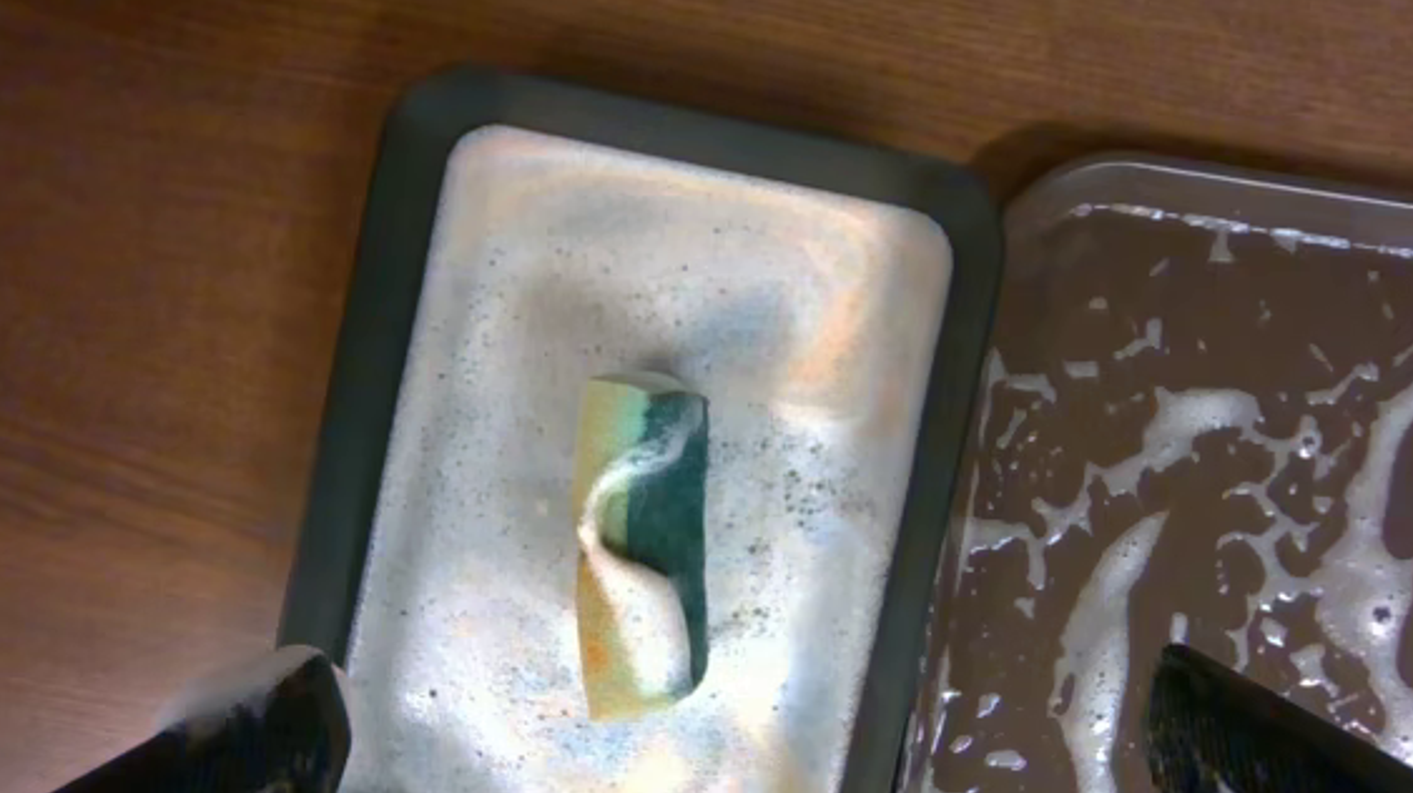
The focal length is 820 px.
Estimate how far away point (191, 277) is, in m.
0.284
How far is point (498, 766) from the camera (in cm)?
27.7
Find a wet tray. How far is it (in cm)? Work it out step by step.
Position in the image: (611, 234)
Opposite edges: (321, 442), (931, 567)
Size in pixels = √((931 - 321)² + (567 - 442)²) = 623 px
Real size ≈ 19.6 cm
Distance = focal length × real size / size in pixels = 820 × 19.6 / 623 = 25.8 cm
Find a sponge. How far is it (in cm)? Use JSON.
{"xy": [643, 417], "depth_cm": 23.0}
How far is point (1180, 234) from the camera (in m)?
0.277
